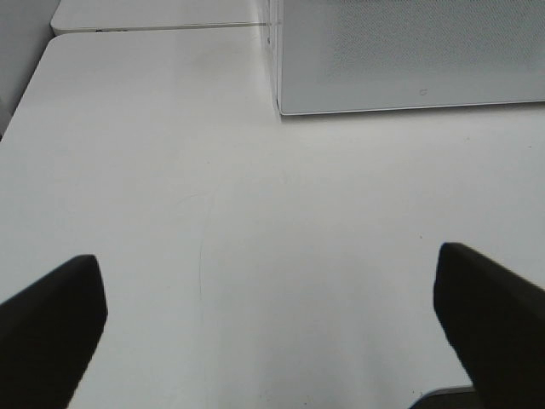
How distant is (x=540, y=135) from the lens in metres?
0.517

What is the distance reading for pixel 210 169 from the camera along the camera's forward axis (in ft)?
1.597

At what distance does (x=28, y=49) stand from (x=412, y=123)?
56.0 centimetres

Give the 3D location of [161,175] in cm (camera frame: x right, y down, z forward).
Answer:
(-12.5, -1.1, 48.1)

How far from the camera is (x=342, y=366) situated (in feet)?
1.125

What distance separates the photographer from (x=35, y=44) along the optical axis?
64.8cm

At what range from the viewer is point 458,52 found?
0.481 metres

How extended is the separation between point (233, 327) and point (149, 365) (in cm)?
7.3

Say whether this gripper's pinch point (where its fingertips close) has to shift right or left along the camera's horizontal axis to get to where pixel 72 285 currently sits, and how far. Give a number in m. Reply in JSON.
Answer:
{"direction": "left", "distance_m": 0.048}

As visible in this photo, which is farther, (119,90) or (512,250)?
(119,90)

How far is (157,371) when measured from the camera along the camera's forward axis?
34.1 centimetres

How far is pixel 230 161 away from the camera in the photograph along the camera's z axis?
49.4cm

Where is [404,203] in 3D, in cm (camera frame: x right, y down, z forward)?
(14.3, 1.8, 45.1)

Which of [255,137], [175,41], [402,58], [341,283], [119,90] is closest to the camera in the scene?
[341,283]

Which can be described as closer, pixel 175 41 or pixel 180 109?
pixel 180 109

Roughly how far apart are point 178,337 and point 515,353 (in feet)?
1.034

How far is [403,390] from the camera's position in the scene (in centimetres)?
33.1

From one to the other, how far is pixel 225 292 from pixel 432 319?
0.184 meters

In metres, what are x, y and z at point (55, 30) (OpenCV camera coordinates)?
(-0.351, -0.254, 0.693)

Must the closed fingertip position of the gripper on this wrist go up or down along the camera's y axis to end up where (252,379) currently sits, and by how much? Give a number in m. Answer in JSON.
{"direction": "down", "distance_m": 0.122}

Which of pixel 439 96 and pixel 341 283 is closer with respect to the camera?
pixel 341 283

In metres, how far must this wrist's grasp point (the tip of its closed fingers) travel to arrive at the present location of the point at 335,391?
0.251

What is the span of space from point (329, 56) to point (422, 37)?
10.3 centimetres

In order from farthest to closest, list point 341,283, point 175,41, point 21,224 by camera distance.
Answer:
point 175,41 > point 21,224 > point 341,283

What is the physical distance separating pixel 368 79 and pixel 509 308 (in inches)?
17.34

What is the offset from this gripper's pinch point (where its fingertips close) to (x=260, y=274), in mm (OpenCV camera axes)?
(-10, 52, 277)

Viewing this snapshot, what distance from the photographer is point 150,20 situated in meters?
0.706
